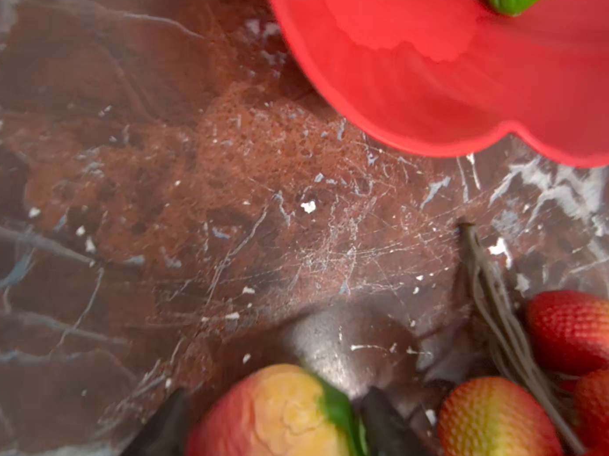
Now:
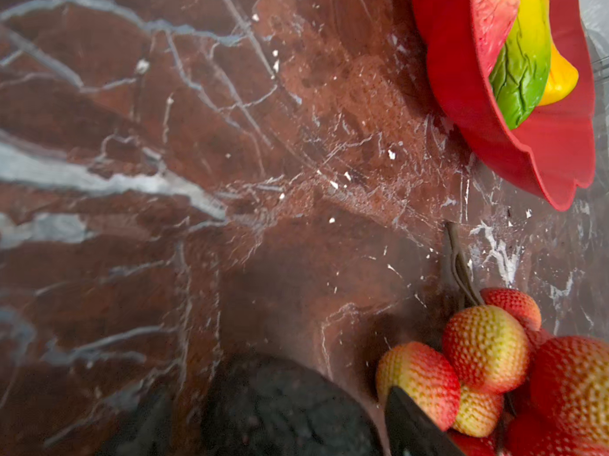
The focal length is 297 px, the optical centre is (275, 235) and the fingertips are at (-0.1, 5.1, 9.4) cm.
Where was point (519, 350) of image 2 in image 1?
out of view
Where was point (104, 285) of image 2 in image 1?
out of view
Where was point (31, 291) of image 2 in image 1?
out of view
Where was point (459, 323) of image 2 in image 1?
[448, 417]
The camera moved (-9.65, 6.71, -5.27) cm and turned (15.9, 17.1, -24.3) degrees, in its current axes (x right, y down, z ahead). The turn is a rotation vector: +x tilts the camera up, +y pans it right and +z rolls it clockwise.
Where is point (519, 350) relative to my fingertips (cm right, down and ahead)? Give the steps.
In image 1: out of view, so can't triangulate
Depth by eye: about 13.0 cm
Right of the camera: about 10.7 cm
Down from the camera: about 4.7 cm
Offset = (right, down, depth) - fingertips = (10.7, 4.7, 13.0) - (-0.1, 5.1, 9.4) = (10.8, -0.4, 3.6) cm
If I closed now, would that point be between the fingertips? no
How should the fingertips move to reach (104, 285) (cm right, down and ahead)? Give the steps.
In image 1: out of view, so can't triangulate
Depth by eye: about 9.2 cm
Right of the camera = (x - centre x) * depth / focal length = (104 - 275) * 9.2 / 297 = -5.3 cm
Down from the camera = (y - centre y) * depth / focal length = (285 - 235) * 9.2 / 297 = 1.5 cm
Offset = (right, down, depth) - fingertips = (-5.3, 1.5, 9.2) - (-0.1, 5.1, 9.4) = (-5.2, -3.6, -0.2) cm
If I closed now, would that point be between the fingertips? no
